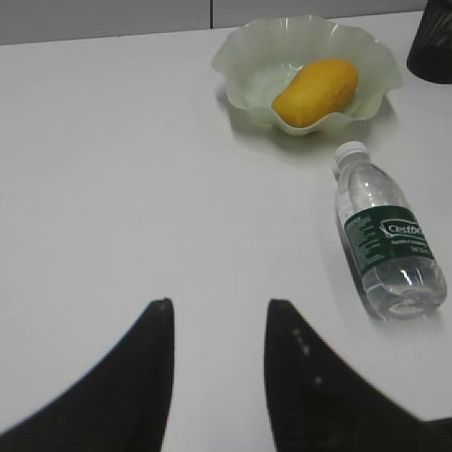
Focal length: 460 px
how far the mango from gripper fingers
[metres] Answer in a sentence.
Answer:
From the end effector fingertips to the mango it is 0.434 metres.
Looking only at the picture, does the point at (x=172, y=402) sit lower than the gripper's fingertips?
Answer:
Yes.
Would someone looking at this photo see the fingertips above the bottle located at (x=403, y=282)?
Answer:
No.
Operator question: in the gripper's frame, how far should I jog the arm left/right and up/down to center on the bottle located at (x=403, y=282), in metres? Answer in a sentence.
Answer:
The in-plane displacement from the gripper axis to the bottle located at (x=403, y=282) amounts to 0.145 metres to the right and 0.104 metres down.
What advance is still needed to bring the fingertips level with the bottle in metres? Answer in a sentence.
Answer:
The approach-axis offset between the TCP and the bottle is 0.213 metres.
